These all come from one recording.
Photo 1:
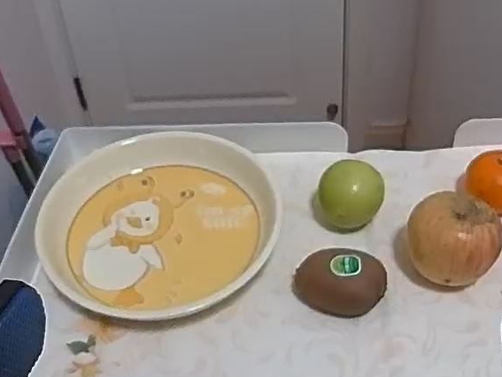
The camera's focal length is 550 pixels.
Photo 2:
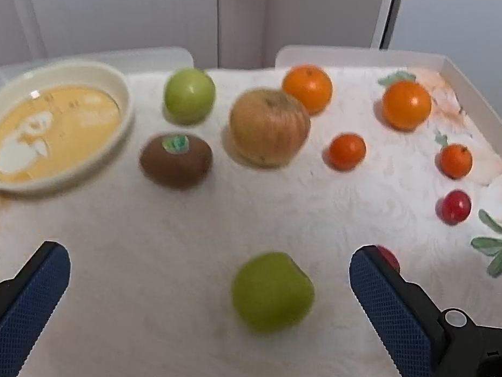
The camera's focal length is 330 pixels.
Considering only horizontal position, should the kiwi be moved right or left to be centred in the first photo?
left
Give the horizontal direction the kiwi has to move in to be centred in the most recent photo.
right
